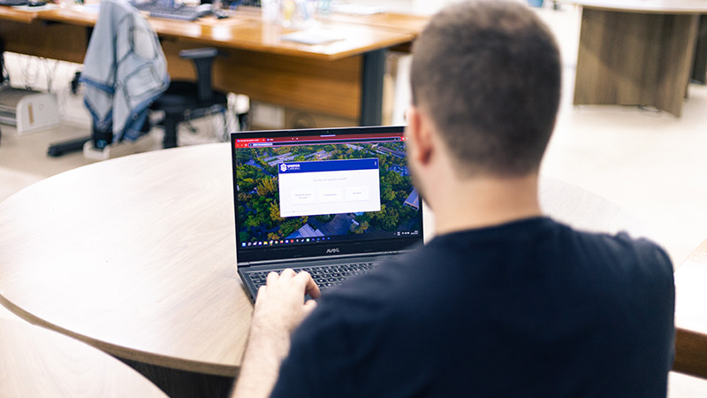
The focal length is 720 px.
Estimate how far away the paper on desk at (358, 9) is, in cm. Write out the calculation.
Endpoints: (331, 7), (385, 11)
Actual size ≈ 34.4 cm
Size in pixels = sqrt((385 - 331)^2 + (11 - 7)^2) = 54 px
Depth = focal length * actual size / size in pixels = 720 * 34.4 / 54 = 458.7 cm
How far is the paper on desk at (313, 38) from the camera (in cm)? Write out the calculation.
Endpoints: (281, 37), (344, 37)
Actual size ≈ 30.3 cm
Size in pixels = 344 - 281 = 63 px
Depth = focal length * actual size / size in pixels = 720 * 30.3 / 63 = 346.3 cm
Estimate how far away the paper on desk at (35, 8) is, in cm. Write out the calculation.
Endpoints: (15, 9), (58, 6)
Actual size ≈ 24.8 cm
Size in pixels = sqrt((58 - 15)^2 + (9 - 6)^2) = 43 px
Depth = focal length * actual size / size in pixels = 720 * 24.8 / 43 = 415.3 cm
